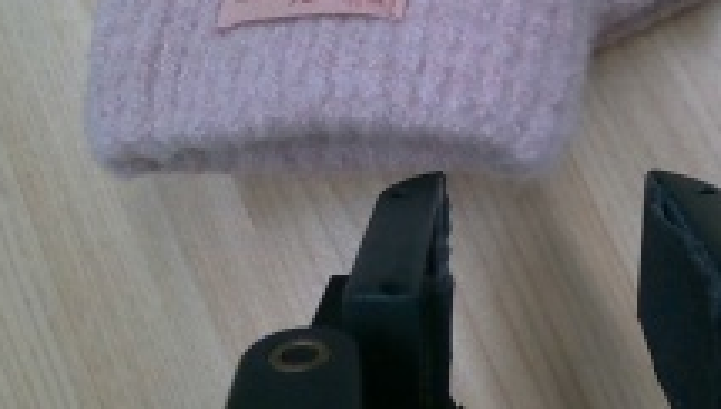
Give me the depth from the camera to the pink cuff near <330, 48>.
around 4.4 in
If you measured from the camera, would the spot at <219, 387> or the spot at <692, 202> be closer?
the spot at <692, 202>
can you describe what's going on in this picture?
a fuzzy, ribbed knit item in a pale pinkish-lilac shade lies on a light wood-grain surface, with a pink label partly visible at the top. two dark gripper fingers reach in from the bottom and right, spread apart just in front of the knit edge.
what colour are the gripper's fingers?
the gripper's fingers are black.
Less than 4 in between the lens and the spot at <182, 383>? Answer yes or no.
no
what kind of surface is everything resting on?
a light wood-grain surface
